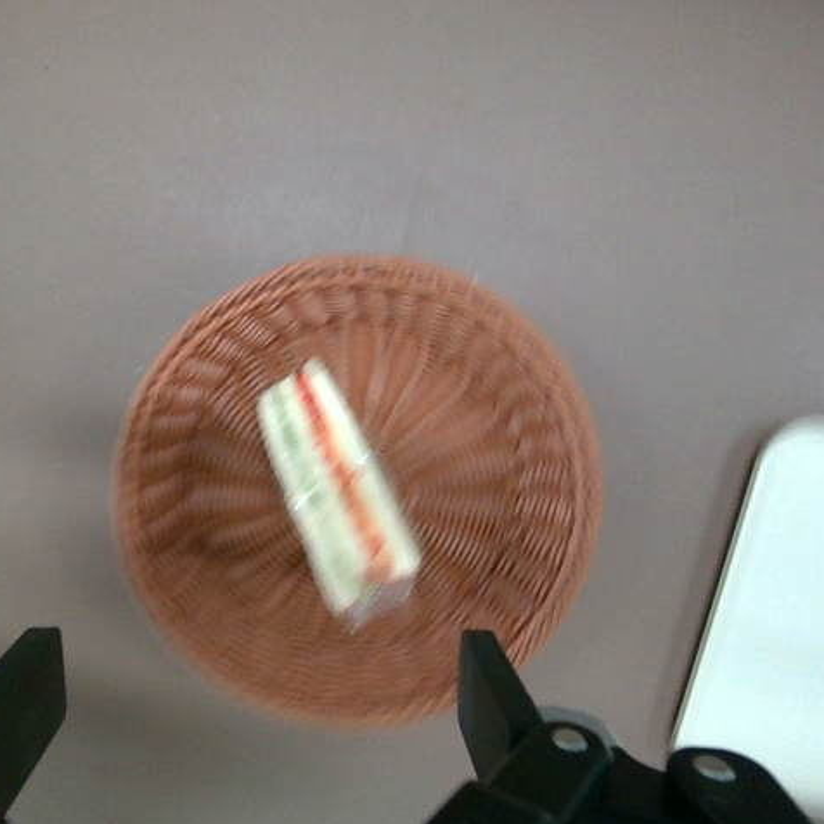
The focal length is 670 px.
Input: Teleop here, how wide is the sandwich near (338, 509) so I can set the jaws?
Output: Probably around 55mm.
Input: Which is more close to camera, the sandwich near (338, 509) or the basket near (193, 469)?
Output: The sandwich is closer to the camera.
